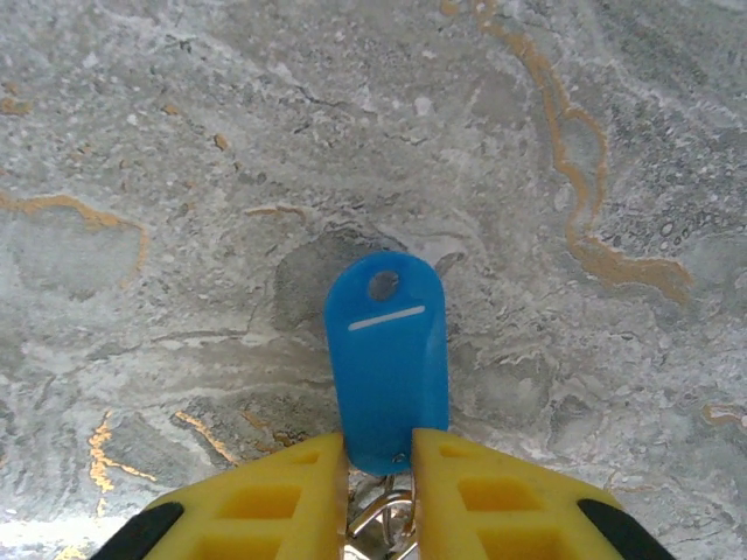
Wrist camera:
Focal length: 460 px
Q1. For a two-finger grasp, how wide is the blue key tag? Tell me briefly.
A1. 2.2 cm wide.

